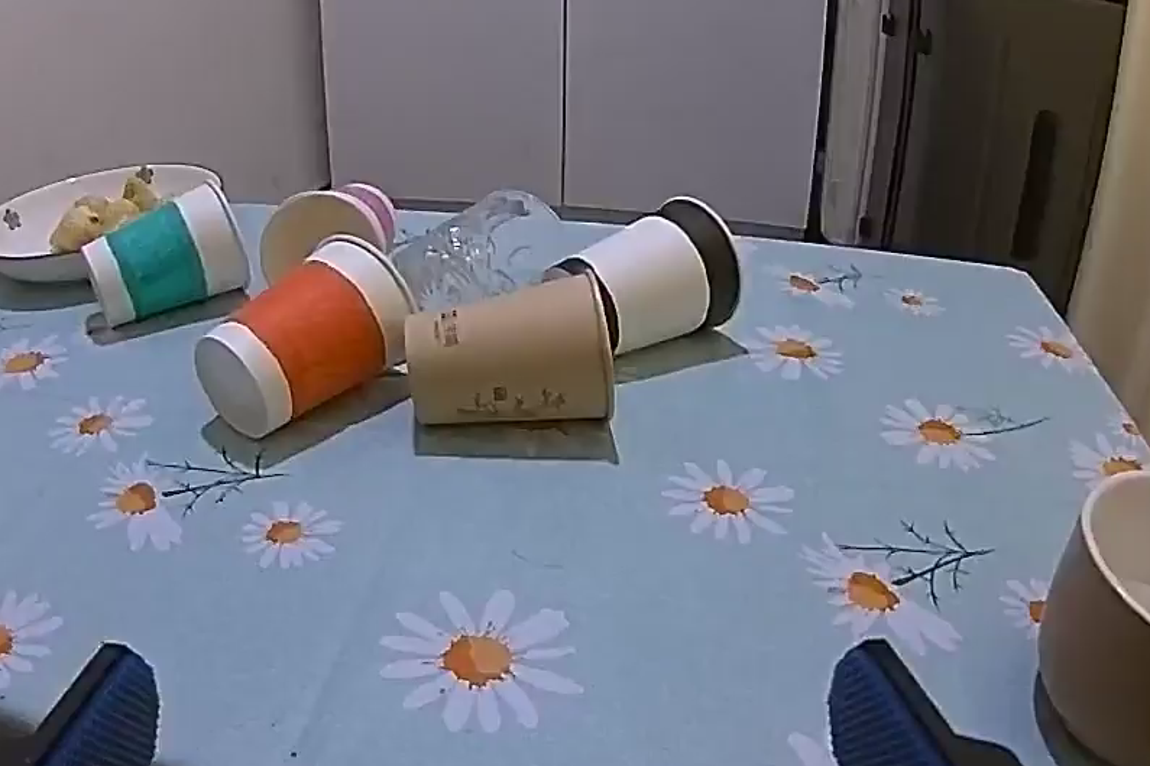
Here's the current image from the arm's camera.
Q: Reading this photo left to right like a line of text, which comes first, the brown paper cup at (525, 353) or the orange-sleeved cup at (317, 334)?
Options: the brown paper cup | the orange-sleeved cup
A: the orange-sleeved cup
Q: Wiping the photo from its right edge toward its left edge, which gets reached sooner, the orange-sleeved cup at (317, 334) or the brown paper cup at (525, 353)?
Options: the orange-sleeved cup | the brown paper cup
A: the brown paper cup
